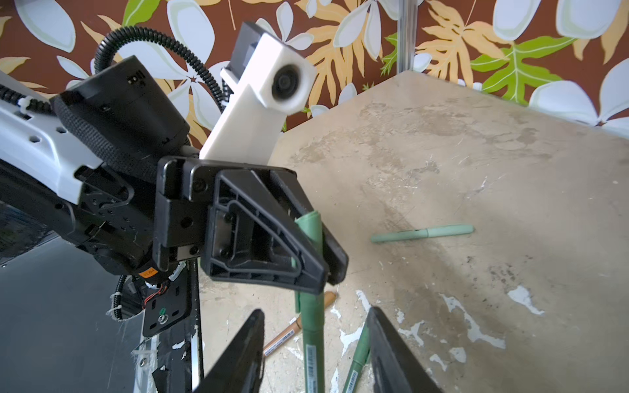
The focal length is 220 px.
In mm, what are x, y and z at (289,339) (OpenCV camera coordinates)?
(-31, 174, 285)

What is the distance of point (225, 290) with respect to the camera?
355mm

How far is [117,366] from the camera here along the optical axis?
316 millimetres

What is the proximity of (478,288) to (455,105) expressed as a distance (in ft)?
1.339

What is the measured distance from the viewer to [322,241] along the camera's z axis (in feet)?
0.401

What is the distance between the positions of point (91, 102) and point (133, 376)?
13.59 inches

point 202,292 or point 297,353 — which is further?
point 202,292

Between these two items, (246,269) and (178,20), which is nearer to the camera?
(246,269)

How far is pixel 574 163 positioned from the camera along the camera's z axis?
1.126 feet

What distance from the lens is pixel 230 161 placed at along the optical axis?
0.505 feet

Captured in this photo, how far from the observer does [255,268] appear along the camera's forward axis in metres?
0.127

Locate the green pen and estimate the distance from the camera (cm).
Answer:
(311,326), 11.9 cm

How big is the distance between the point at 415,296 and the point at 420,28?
69.1cm

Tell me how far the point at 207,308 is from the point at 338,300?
8.05 inches

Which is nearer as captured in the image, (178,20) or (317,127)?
(178,20)

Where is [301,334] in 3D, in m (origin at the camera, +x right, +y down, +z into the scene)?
(-0.016, 0.169, 0.286)

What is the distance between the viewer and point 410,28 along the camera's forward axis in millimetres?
643

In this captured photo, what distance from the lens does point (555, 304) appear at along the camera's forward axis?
24.1 cm
